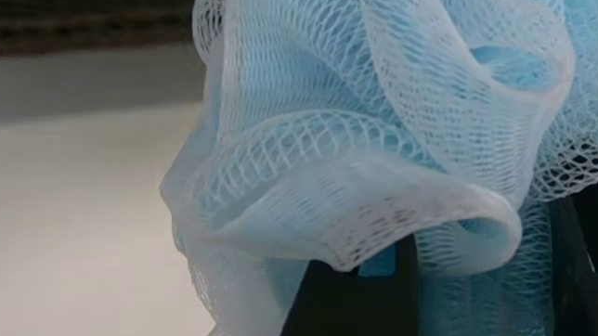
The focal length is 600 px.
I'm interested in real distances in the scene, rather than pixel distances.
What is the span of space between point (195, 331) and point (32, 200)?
116mm

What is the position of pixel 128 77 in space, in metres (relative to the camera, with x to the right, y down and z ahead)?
(-0.098, -0.055, 0.376)

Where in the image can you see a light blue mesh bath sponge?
(463,53)

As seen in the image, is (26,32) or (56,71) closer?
(26,32)

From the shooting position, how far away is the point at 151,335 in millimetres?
363

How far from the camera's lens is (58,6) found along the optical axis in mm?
367

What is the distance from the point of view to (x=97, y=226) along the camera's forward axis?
0.367m

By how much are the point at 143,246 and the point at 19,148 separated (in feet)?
0.288

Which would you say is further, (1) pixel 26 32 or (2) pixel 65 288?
(2) pixel 65 288

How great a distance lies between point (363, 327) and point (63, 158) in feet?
1.027

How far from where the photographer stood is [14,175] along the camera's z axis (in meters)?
0.368

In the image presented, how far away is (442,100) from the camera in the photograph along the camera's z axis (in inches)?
3.73

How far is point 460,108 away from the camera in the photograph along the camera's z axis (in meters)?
0.094

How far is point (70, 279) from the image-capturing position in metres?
0.364

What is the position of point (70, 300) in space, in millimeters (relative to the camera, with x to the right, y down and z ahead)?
(-121, 71, 363)

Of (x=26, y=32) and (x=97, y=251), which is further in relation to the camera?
(x=97, y=251)

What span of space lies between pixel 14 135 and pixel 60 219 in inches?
2.13

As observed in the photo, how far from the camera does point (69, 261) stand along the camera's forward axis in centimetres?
36.5
